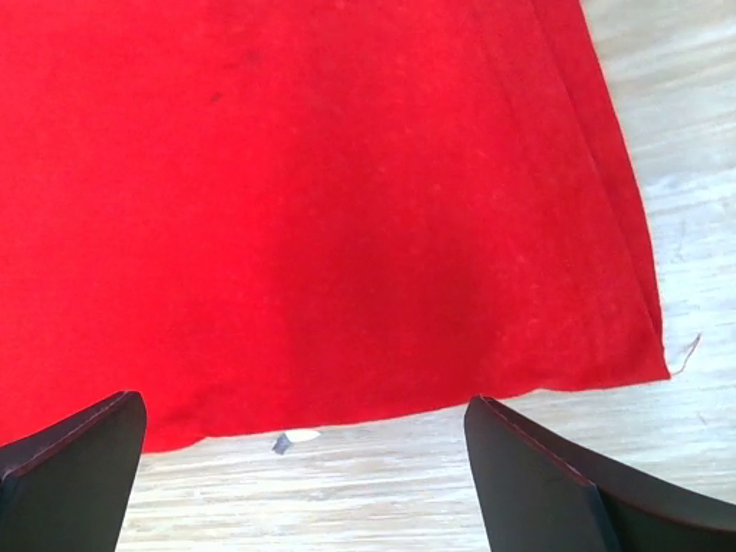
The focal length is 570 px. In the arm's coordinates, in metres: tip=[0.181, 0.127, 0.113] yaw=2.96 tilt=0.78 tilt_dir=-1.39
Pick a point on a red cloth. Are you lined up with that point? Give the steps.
Red cloth: at (262, 214)
Spot straight below the gripper: (382, 351)
Error right in the image: about -0.055 m
Error up in the image: about 0.058 m
Image right, in the arm's axes = (cos(yaw), sin(yaw)) = (cos(2.96), sin(2.96)) = (-0.984, 0.181)
Image up, in the arm's axes = (-sin(yaw), cos(yaw)) = (-0.181, -0.984)
Move = error right * image right + error up * image up = -0.055 * (-0.984, 0.181) + 0.058 * (-0.181, -0.984) = (0.044, -0.067) m
Goal = tip + move = (0.181, 0.127) + (0.044, -0.067) = (0.225, 0.060) m
Distance to move = sqrt(0.044^2 + (-0.067)^2) = 0.080 m
Lined up (within 0.02 m)? 0.080 >= 0.02, so no
